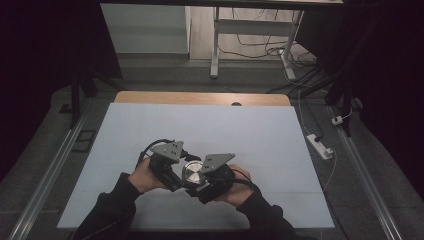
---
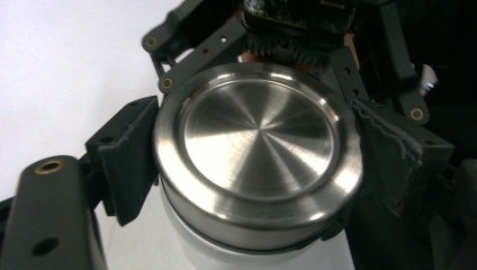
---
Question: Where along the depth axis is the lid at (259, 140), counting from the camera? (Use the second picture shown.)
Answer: about 8.0cm

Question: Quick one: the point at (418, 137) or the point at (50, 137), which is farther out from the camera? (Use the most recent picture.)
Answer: the point at (50, 137)

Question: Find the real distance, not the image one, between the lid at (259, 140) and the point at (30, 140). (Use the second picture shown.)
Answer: about 27.0cm

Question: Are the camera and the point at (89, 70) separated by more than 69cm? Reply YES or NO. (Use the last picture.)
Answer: NO

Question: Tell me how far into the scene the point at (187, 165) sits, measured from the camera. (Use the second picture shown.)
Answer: about 7.3cm

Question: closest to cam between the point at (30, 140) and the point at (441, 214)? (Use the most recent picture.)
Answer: the point at (441, 214)

